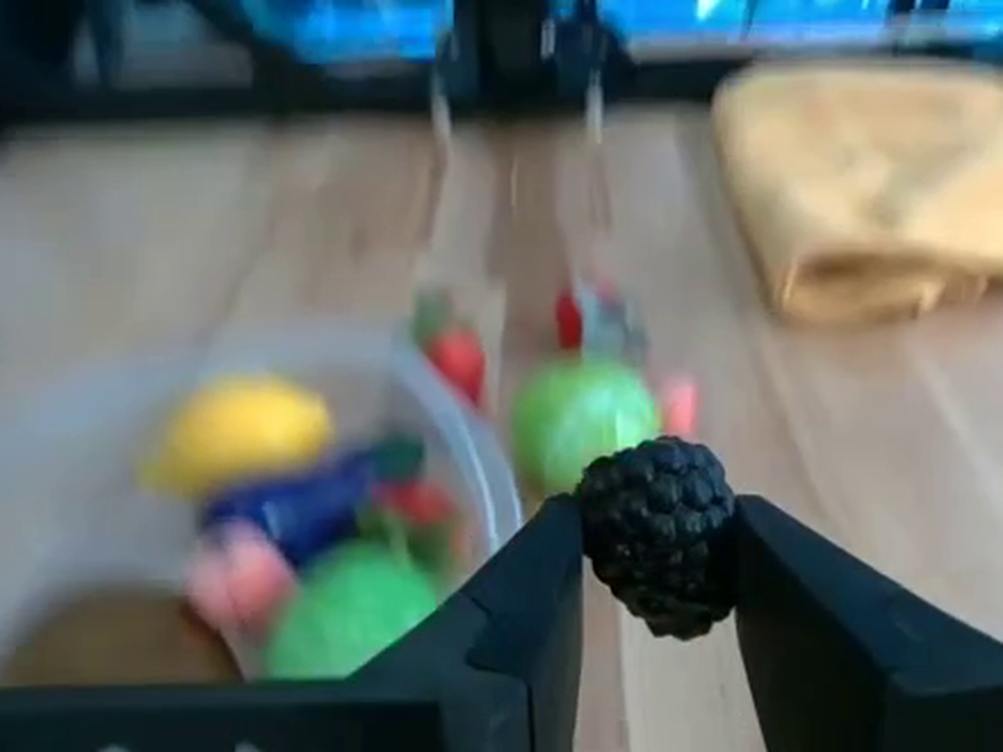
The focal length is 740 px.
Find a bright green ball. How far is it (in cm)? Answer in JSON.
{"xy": [584, 413], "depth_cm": 23.8}
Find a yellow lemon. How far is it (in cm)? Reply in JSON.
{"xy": [249, 431], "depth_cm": 23.2}
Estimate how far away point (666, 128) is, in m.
0.499
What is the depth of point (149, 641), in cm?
16.8
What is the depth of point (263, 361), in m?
0.318
